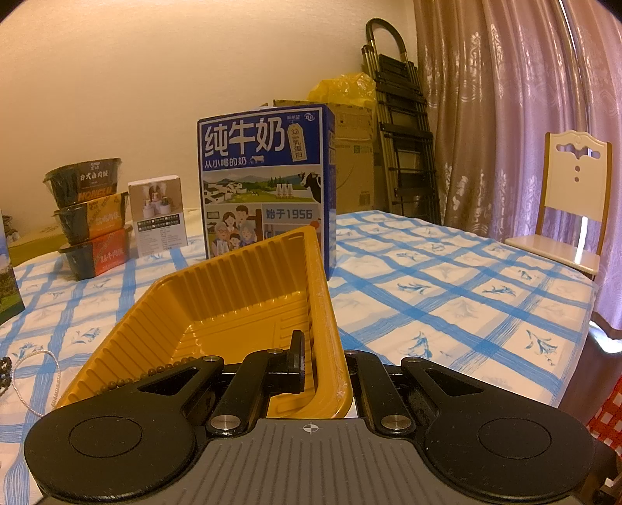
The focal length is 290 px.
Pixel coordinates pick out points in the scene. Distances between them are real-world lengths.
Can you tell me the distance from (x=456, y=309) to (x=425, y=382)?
330 millimetres

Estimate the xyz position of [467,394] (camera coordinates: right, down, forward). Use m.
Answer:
(0.042, 0.034, 0.065)

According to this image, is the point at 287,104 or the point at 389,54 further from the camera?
the point at 389,54

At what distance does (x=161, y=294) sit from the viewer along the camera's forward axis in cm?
31.9

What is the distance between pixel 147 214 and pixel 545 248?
51.37 inches

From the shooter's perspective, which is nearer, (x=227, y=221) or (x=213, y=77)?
(x=227, y=221)

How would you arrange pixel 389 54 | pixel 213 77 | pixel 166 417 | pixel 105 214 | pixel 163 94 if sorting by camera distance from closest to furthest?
pixel 166 417
pixel 105 214
pixel 163 94
pixel 213 77
pixel 389 54

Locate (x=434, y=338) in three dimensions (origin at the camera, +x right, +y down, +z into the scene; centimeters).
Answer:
(13.7, 7.8, 29.6)

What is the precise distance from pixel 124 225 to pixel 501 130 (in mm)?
1673

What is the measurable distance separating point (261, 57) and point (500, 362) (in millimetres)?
1502

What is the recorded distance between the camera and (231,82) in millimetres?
1110

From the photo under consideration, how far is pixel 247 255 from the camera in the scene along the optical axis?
0.327m

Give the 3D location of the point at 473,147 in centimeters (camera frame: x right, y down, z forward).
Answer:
(93.9, -70.0, 137.9)

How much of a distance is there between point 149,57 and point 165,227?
938 millimetres

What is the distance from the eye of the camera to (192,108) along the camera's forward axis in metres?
1.067

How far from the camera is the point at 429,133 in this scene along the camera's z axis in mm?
1601

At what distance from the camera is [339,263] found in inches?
20.97

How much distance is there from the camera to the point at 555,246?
871 millimetres

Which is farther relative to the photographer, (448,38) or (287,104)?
(448,38)

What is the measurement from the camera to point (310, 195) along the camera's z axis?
42.8 cm

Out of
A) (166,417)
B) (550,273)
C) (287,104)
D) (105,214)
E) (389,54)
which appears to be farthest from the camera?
(389,54)

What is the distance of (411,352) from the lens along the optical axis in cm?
27.7

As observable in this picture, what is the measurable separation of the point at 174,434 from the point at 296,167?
0.414 metres
